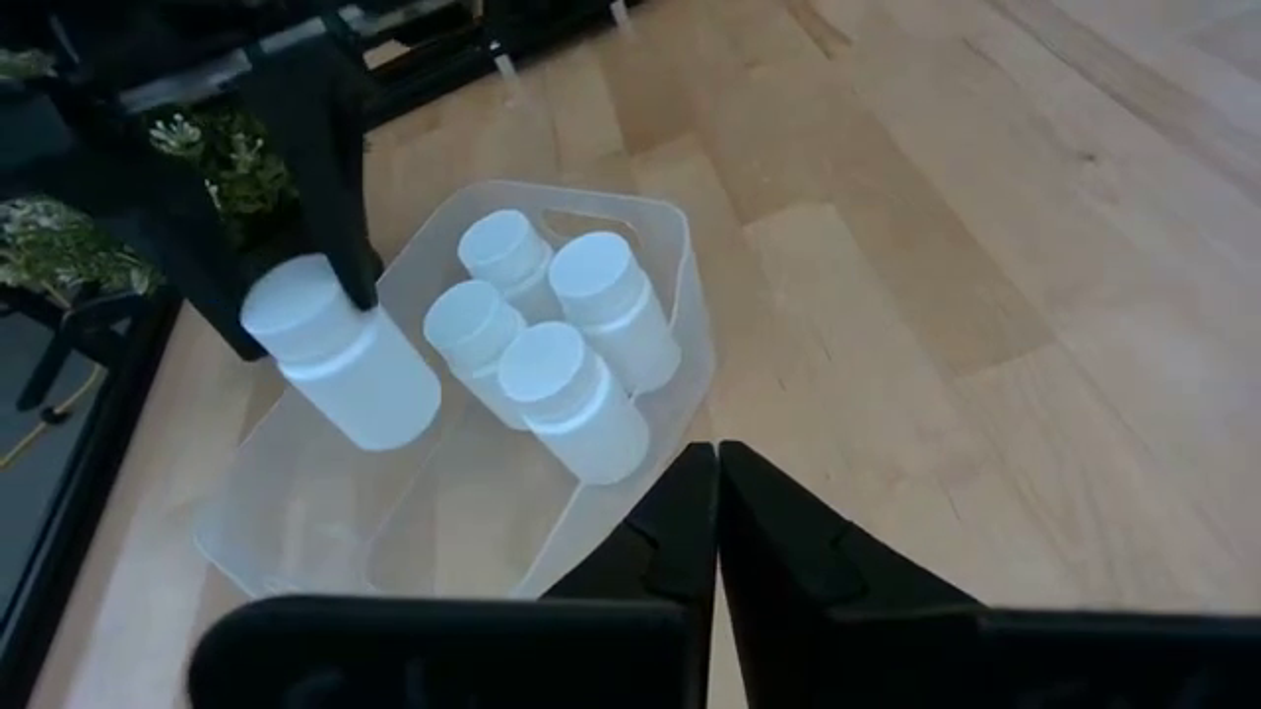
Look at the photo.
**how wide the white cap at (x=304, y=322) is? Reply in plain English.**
The white cap at (x=304, y=322) measures 31 mm across.

